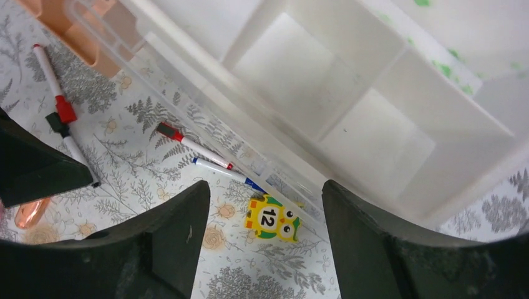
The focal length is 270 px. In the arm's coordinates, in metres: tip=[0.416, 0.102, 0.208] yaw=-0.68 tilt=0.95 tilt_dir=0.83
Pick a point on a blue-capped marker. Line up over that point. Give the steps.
Blue-capped marker: pixel (201, 162)
Spot straight below the gripper: (254, 178)
Gap right in the picture ~ -0.067 m
Gap up in the picture ~ 0.021 m
Picture right, in the arm's axes = (cos(yaw), sin(yaw)) = (cos(-0.68), sin(-0.68)) = (0.778, -0.629)
Picture up, in the arm's axes = (-sin(yaw), cos(yaw)) = (0.629, 0.778)
Move = gap right * picture right + gap up * picture up = -0.067 * (0.778, -0.629) + 0.021 * (0.629, 0.778) = (-0.039, 0.058) m
Goal = tip + move = (0.416, 0.102) + (-0.039, 0.058) = (0.377, 0.160) m
Distance to move = sqrt((-0.039)**2 + 0.058**2) = 0.070 m
Lined up before the move (within 0.02 m)? 0.070 >= 0.02, so no
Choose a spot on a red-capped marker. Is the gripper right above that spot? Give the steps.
Red-capped marker: pixel (164, 129)
Spot straight below the gripper: (254, 178)
Gap right in the picture ~ -0.112 m
Gap up in the picture ~ 0.062 m
Picture right, in the arm's axes = (cos(yaw), sin(yaw)) = (cos(-0.68), sin(-0.68)) = (0.778, -0.629)
Picture up, in the arm's axes = (-sin(yaw), cos(yaw)) = (0.629, 0.778)
Move = gap right * picture right + gap up * picture up = -0.112 * (0.778, -0.629) + 0.062 * (0.629, 0.778) = (-0.048, 0.119) m
Goal = tip + move = (0.416, 0.102) + (-0.048, 0.119) = (0.368, 0.221) m
Distance to move = sqrt((-0.048)**2 + 0.119**2) = 0.128 m
Lined up (within 0.02 m)? 0.128 >= 0.02, so no
